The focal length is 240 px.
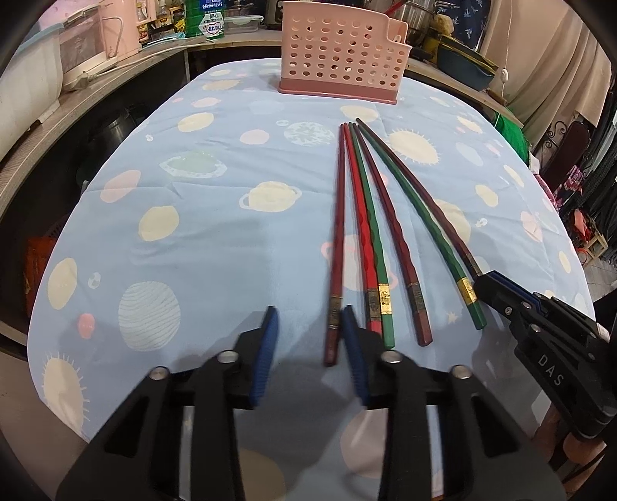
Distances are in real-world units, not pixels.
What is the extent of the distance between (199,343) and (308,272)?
76mm

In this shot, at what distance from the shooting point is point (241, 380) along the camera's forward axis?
6.9 centimetres

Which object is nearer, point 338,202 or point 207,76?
point 338,202

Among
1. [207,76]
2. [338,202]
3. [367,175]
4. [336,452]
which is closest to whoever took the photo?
[336,452]

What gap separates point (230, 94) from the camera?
0.28m

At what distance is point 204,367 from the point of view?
0.07 metres

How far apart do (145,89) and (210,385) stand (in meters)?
0.73

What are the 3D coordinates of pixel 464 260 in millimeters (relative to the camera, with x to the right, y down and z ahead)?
(122, 8, 156)

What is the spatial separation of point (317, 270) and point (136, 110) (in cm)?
65.5

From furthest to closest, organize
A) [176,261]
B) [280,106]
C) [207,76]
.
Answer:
1. [207,76]
2. [280,106]
3. [176,261]

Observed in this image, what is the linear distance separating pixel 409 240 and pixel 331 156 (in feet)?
0.34

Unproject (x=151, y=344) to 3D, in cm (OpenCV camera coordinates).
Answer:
(-9.1, 5.4, 10.8)

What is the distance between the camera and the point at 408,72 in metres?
0.48

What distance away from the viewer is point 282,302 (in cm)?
13.2

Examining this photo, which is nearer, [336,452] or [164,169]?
[336,452]

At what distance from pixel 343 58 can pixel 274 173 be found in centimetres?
21.7

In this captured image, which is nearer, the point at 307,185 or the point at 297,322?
the point at 297,322

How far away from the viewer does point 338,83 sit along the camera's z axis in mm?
277

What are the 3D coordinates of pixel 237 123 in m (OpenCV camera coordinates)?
(-0.079, -0.142, 0.230)

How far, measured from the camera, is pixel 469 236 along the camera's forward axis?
17.3 centimetres

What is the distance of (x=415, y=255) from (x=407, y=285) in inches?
1.07

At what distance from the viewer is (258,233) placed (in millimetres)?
155

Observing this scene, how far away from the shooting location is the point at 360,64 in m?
0.25
